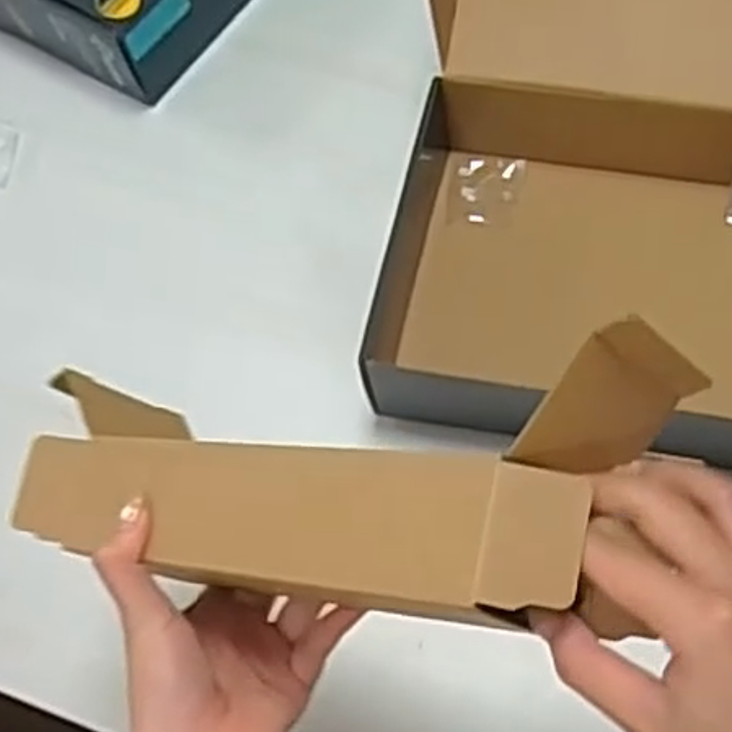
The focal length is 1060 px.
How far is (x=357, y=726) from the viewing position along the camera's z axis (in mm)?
650

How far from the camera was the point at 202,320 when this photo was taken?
91.5cm

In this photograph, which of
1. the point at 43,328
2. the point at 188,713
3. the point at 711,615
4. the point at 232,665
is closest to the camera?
the point at 711,615

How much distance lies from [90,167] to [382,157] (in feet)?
0.76

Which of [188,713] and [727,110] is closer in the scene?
[188,713]

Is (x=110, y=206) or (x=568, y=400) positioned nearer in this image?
(x=568, y=400)

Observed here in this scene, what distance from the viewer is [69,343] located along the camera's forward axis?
890mm

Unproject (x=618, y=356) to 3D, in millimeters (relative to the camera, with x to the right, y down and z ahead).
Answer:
(84, -3, 346)

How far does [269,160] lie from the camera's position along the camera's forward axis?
91.4 cm

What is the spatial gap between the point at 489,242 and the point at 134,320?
30.6cm

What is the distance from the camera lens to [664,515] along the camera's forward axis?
33.4cm

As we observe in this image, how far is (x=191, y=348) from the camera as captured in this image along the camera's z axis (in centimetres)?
91.3

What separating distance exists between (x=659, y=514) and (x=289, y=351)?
61.4cm

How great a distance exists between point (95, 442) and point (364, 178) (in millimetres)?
468

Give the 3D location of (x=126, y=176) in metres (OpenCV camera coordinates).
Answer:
(-0.188, -0.151, 0.897)

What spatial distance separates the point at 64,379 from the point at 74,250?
384 mm

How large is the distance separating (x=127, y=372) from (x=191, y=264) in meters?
0.10

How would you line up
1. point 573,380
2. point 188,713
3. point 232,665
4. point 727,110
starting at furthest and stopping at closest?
1. point 727,110
2. point 232,665
3. point 188,713
4. point 573,380

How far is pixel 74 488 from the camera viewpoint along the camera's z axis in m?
0.50

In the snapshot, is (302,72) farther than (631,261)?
Yes

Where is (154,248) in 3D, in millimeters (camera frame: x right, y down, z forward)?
(-168, -95, 904)

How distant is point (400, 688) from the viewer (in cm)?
65.4

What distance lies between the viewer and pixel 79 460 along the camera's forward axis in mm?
504
